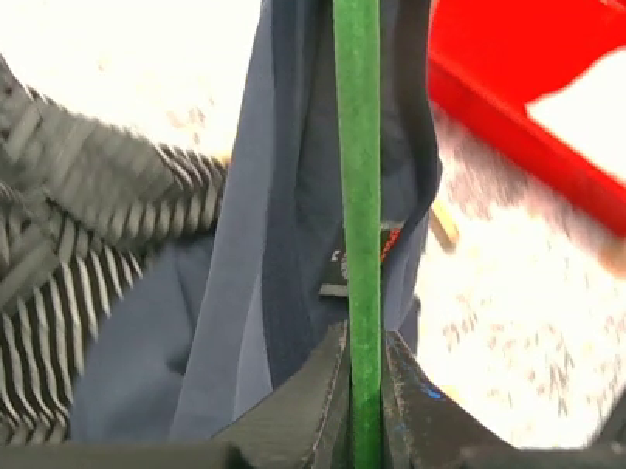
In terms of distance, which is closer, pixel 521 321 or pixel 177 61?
pixel 521 321

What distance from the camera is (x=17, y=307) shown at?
1.176 ft

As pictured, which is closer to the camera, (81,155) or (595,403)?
(81,155)

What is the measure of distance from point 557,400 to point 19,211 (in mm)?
422

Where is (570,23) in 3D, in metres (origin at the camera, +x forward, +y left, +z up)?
(0.654, -0.284, 0.232)

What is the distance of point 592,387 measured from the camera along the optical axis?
19.51 inches

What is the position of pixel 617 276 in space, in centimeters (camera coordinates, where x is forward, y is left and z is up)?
(53.9, -28.3, -3.8)

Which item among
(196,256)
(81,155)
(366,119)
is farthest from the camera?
(196,256)

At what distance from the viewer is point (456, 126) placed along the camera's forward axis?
597 mm

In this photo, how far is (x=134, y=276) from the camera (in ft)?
1.378

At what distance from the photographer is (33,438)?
13.65 inches

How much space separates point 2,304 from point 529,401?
0.392 metres

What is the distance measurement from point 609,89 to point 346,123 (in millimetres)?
588

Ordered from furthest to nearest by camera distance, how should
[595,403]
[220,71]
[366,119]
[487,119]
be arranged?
[220,71] → [487,119] → [595,403] → [366,119]

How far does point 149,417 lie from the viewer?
372 millimetres

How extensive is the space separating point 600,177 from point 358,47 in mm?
471

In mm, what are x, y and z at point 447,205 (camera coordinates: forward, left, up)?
(561, -125, 27)

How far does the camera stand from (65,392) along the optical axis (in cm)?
36.2

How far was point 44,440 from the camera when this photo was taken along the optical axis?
1.148 feet

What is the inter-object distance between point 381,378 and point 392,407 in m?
0.014

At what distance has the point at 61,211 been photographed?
1.280 feet

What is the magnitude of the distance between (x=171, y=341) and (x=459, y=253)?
274mm

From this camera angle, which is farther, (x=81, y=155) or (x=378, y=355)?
(x=81, y=155)
